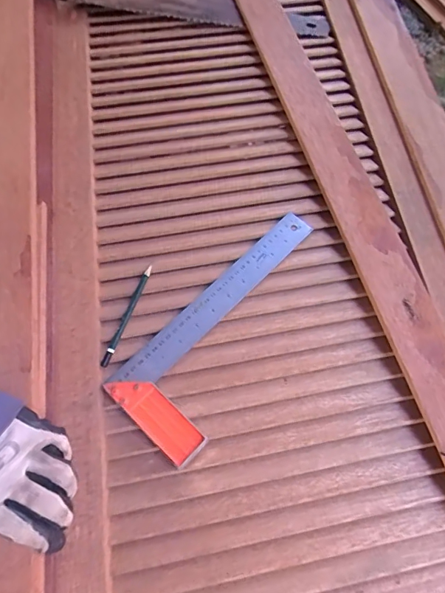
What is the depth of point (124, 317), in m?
0.480
